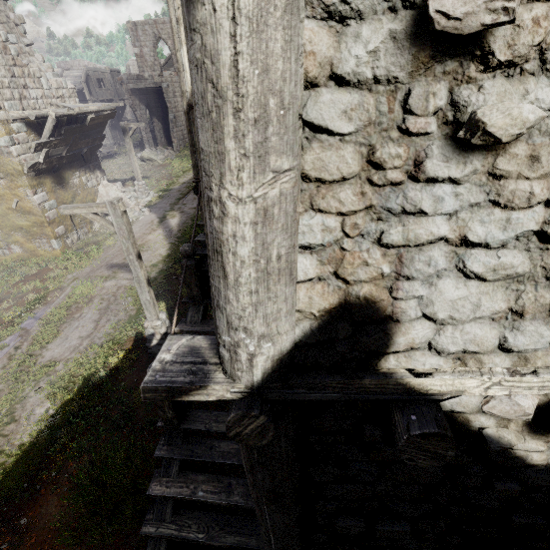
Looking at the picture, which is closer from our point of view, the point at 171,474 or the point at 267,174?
the point at 267,174

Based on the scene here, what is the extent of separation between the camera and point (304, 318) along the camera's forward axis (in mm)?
1855

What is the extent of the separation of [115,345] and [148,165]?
75.3ft

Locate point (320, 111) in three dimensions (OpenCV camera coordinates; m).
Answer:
(0.20, -0.72, 1.39)

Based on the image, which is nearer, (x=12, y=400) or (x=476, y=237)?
(x=476, y=237)

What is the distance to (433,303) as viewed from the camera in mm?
1728

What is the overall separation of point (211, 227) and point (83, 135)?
18.8m

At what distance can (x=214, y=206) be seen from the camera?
1536 millimetres

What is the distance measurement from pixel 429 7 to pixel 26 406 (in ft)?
36.7

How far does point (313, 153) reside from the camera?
57.5 inches

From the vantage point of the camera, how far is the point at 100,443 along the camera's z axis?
7653 mm

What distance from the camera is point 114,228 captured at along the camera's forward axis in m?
8.03

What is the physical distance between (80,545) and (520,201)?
27.6ft

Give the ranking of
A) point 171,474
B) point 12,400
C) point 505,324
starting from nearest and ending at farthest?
point 505,324 < point 171,474 < point 12,400

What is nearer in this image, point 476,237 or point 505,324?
point 476,237

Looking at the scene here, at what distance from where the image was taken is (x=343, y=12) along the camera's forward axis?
1.22 meters

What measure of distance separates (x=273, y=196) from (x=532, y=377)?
1.78 meters

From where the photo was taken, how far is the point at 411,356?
1893 millimetres

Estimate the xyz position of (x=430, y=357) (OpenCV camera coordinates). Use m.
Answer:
(0.93, 0.49, 1.88)

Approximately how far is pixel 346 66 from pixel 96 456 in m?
8.53

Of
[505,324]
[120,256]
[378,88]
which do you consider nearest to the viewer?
[378,88]

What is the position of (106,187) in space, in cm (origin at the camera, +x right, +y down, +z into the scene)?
(-1015, -530, 1956)

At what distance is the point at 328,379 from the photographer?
1.94 m
